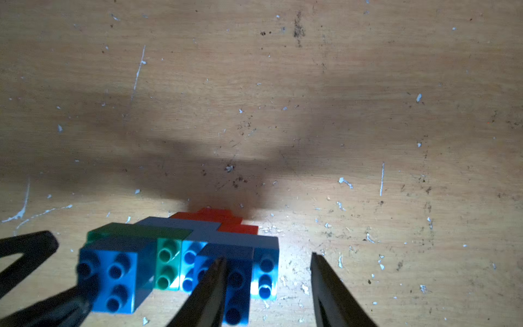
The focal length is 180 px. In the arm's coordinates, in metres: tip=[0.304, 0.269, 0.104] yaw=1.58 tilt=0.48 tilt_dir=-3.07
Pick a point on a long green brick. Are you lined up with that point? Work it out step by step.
Long green brick: at (167, 236)
Where the gripper would land: (265, 259)
Offset right in the picture ≈ -0.061 m
Offset up in the picture ≈ 0.008 m
Picture right, in the arm's axes = (cos(yaw), sin(yaw)) = (cos(1.58), sin(1.58)) = (-0.009, 1.000)
Picture up, in the arm's axes = (-sin(yaw), cos(yaw)) = (-1.000, -0.009)
Move = offset right · picture right + offset up · picture up = -0.061 · (-0.009, 1.000) + 0.008 · (-1.000, -0.009) = (-0.007, -0.061) m
New position = tip + move = (0.304, 0.269) + (-0.007, -0.061) = (0.297, 0.208) m
Distance to move = √((-0.007)² + (-0.061)²) = 0.061 m
Lined up (within 0.02 m)? 0.061 ≥ 0.02, so no
